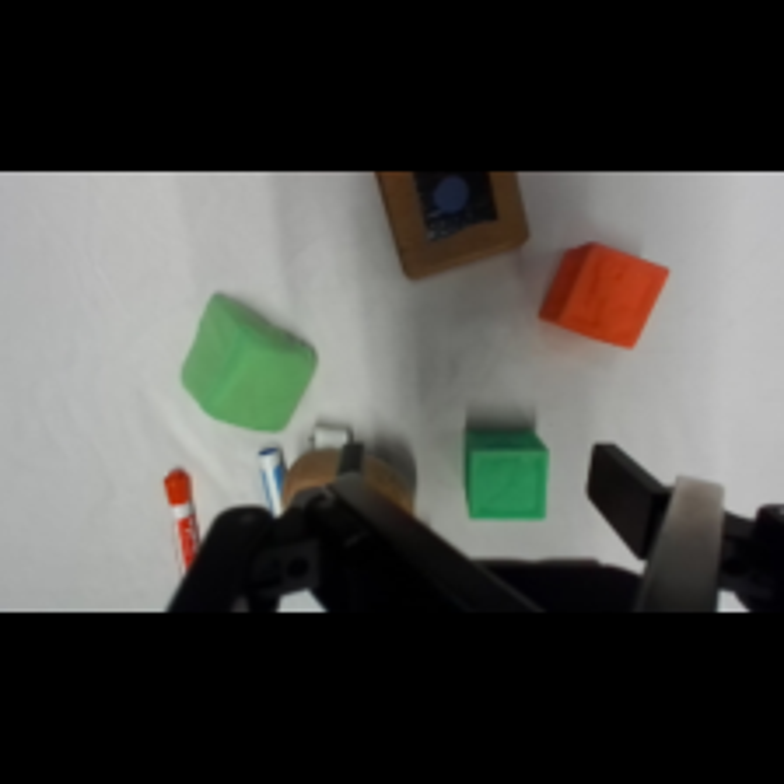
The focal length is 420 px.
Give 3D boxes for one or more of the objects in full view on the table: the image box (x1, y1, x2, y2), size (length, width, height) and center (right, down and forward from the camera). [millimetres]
red cube: [539, 245, 668, 350], [60, 57, 52], [143, -67, 301] mm
green cube: [466, 430, 550, 522], [59, 57, 51], [85, 61, 331] mm
green cube: [182, 294, 318, 430], [93, 81, 46], [-114, -19, 332] mm
small white object: [312, 427, 354, 452], [28, 16, 26], [-47, 35, 348] mm

